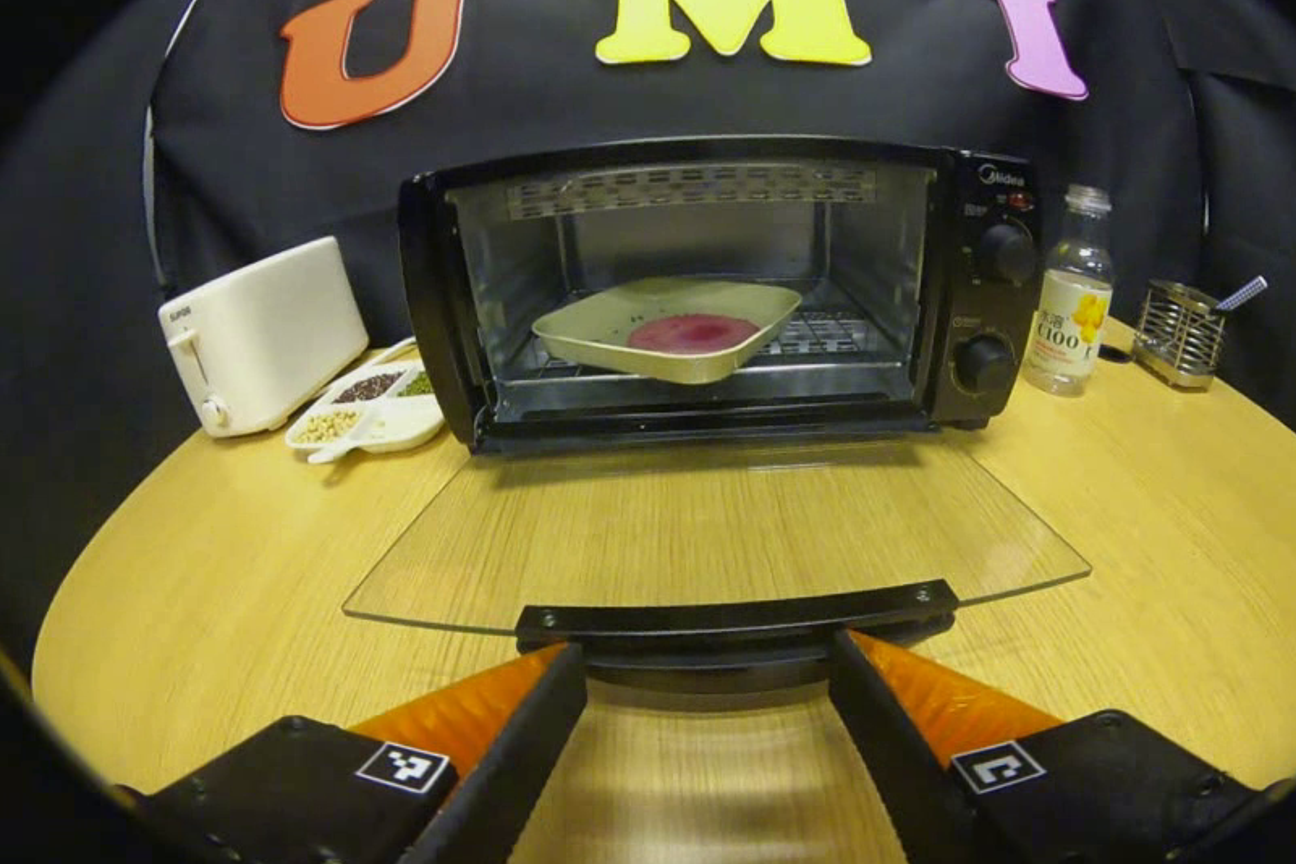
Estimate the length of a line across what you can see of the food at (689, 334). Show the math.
True size ≈ 8.0 cm
Edge pixels: (630, 334), (754, 334)
Size in pixels = 754 − 630 = 124 px
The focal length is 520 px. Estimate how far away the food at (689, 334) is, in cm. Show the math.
Distance = focal length × true size / size in pixels = 520 × 8.0 / 124 = 33.5 cm
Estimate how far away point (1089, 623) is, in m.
0.179
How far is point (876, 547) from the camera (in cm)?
24.3
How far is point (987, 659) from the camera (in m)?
0.175
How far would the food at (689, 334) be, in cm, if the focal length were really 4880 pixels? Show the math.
Distance = focal length × true size / size in pixels = 4880 × 8.0 / 124 = 314.8 cm
